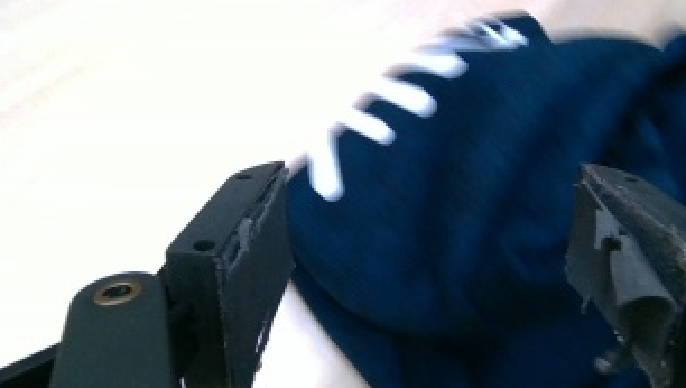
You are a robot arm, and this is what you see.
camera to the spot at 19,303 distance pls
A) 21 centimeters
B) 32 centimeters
A
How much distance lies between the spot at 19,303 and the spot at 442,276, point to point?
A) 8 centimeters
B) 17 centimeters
B
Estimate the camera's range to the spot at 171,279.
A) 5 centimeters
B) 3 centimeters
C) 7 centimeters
C
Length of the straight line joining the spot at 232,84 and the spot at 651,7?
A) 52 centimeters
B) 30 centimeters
B
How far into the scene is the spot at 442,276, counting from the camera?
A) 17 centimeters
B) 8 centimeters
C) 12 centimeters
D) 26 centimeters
A
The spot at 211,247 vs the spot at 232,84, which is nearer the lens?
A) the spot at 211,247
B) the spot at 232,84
A
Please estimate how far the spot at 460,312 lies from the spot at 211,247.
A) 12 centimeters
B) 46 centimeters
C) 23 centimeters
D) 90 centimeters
A
